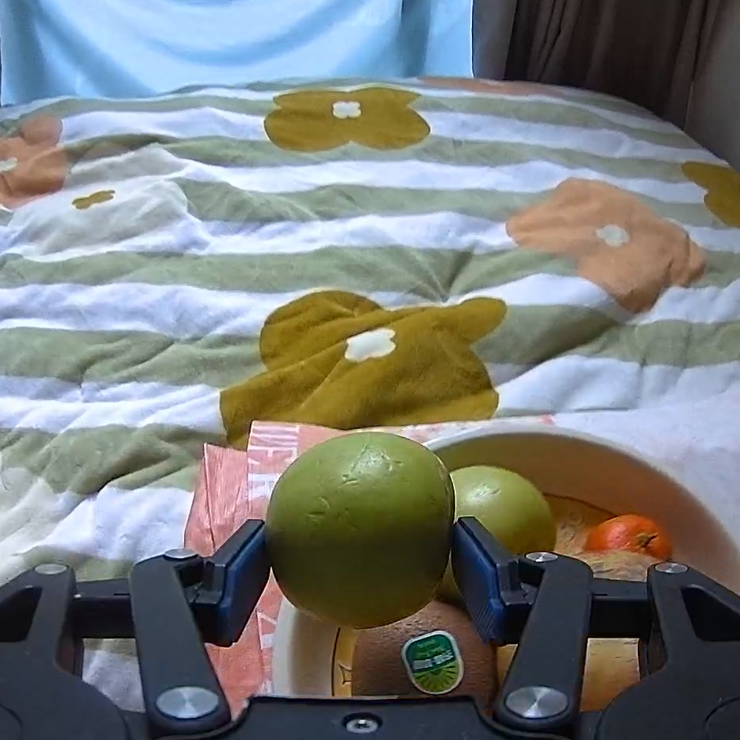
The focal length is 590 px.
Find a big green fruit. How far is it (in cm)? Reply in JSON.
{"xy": [358, 521], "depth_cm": 12.6}
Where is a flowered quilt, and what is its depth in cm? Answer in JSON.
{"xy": [1, 321], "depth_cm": 61.1}
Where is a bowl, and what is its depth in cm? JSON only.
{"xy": [570, 464], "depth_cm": 24.9}
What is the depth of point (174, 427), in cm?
51.2
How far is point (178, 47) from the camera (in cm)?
114.1
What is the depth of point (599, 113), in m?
1.021
